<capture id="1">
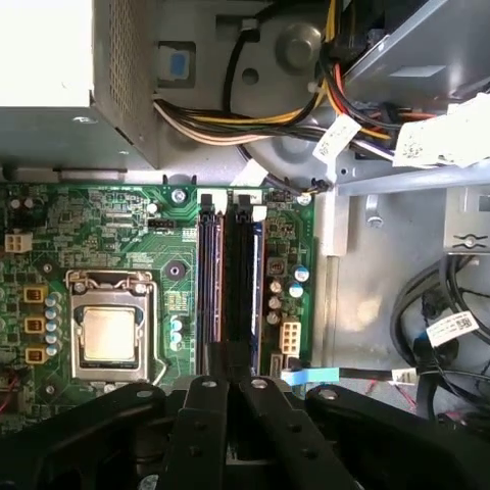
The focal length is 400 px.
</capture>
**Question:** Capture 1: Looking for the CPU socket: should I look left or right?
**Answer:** left

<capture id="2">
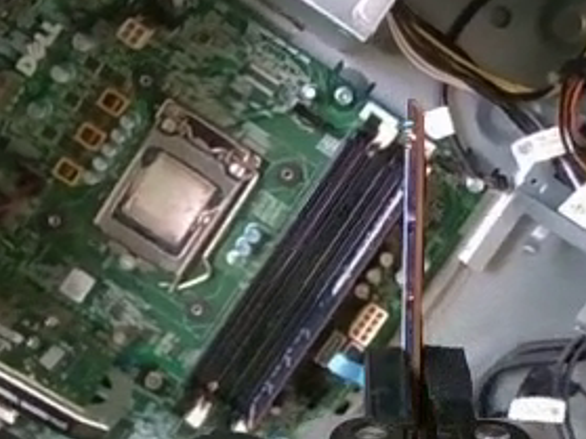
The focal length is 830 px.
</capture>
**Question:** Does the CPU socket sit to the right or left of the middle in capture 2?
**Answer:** left

